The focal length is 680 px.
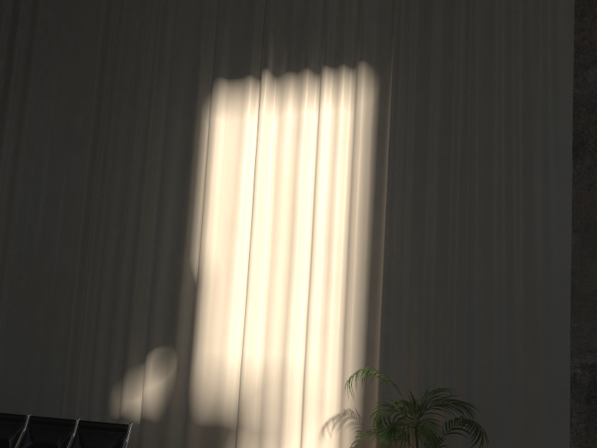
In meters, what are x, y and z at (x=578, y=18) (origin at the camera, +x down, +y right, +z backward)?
(-1.83, 2.53, -6.33)

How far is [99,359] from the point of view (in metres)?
7.19

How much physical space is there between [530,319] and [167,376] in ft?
11.8

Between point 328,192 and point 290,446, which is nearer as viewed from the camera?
point 290,446

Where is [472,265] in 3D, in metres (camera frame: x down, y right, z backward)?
(0.37, 1.54, -5.96)

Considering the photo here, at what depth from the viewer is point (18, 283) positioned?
786 centimetres

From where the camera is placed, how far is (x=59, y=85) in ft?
27.1

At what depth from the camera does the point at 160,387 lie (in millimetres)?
6847

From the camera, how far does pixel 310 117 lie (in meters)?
6.97

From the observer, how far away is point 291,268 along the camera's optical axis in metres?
6.60

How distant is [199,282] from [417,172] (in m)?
2.43

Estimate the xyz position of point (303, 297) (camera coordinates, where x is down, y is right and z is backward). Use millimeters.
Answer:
(712, 52, -6555)

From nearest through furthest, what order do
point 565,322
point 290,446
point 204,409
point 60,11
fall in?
1. point 565,322
2. point 290,446
3. point 204,409
4. point 60,11

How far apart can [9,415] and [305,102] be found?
4.29 metres

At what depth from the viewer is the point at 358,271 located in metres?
6.33

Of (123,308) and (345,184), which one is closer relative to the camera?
(345,184)

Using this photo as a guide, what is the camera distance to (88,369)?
7256mm

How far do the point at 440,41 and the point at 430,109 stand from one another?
68 centimetres

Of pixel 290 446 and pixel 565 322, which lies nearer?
pixel 565 322

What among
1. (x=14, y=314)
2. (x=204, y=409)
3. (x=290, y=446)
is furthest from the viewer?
(x=14, y=314)

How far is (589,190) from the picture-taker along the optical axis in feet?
19.4

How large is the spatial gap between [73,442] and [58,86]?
14.0ft

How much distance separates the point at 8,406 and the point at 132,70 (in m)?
4.06
